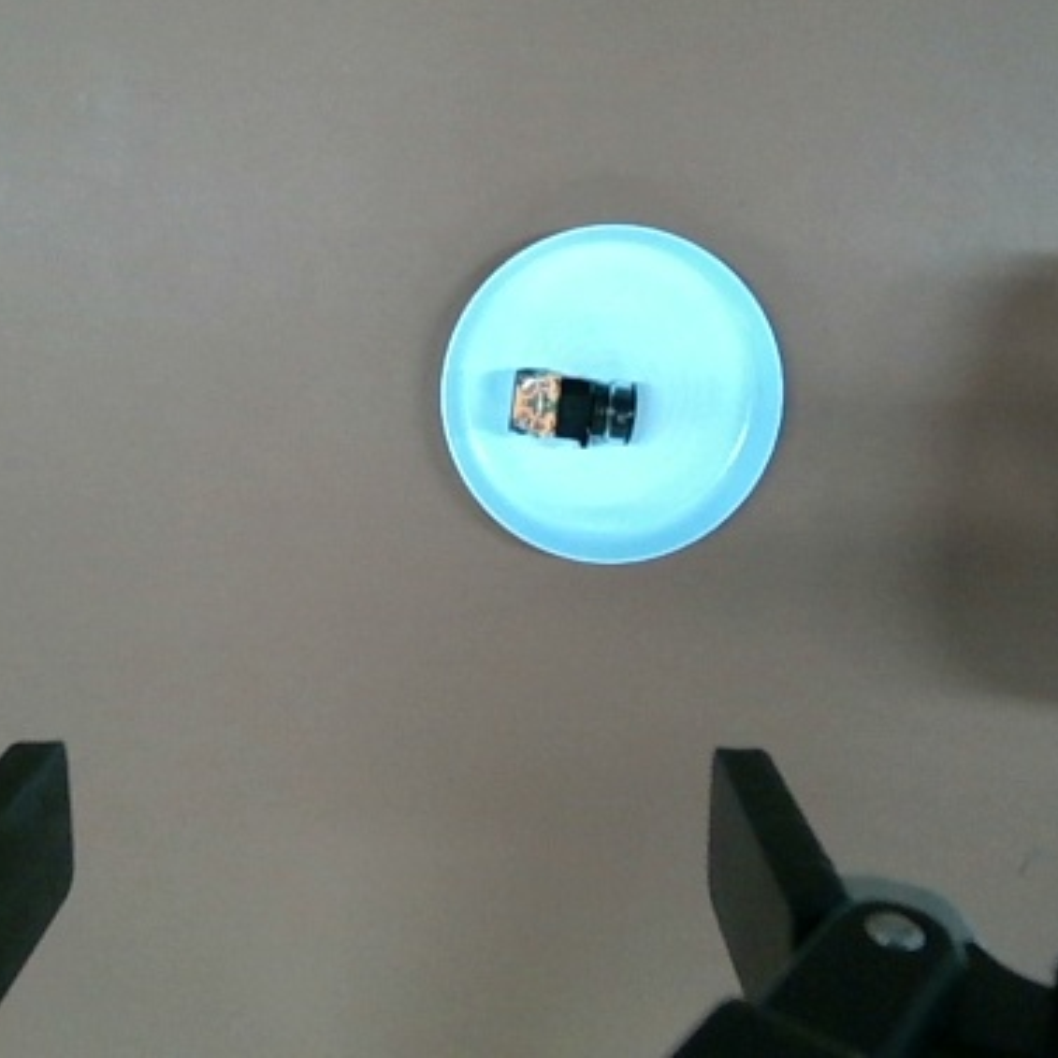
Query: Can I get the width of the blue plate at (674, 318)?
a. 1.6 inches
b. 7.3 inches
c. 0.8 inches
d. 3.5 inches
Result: b
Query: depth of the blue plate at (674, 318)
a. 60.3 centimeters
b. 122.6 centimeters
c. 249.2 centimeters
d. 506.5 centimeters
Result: a
